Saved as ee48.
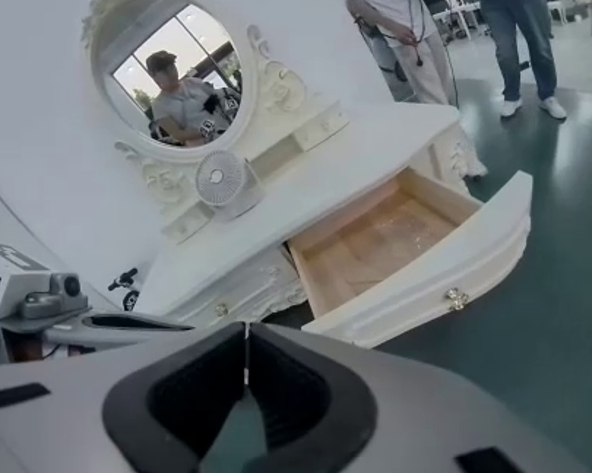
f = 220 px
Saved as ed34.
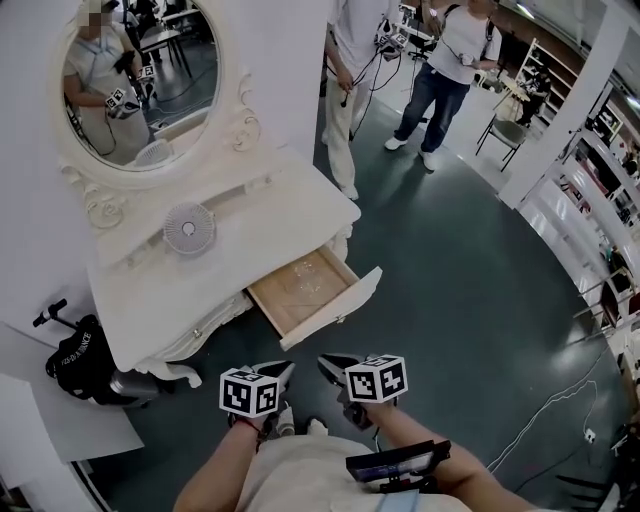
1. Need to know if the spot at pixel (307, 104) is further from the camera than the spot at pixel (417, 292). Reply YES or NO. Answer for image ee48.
YES
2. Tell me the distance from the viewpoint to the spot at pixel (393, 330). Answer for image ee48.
The spot at pixel (393, 330) is at a depth of 32.6 centimeters.
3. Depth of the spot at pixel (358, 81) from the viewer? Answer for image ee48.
By my estimate, the spot at pixel (358, 81) is 70.4 centimeters from the camera.
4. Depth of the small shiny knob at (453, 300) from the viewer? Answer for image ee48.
By my estimate, the small shiny knob at (453, 300) is 28.5 centimeters from the camera.
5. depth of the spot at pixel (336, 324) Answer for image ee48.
Relative to the camera, the spot at pixel (336, 324) sits at a depth of 28.3 centimeters.
